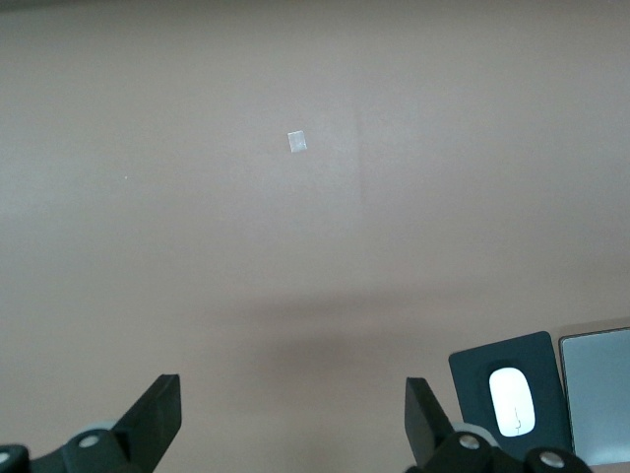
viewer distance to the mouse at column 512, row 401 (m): 0.59
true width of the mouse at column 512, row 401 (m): 0.06
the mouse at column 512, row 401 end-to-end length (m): 0.11
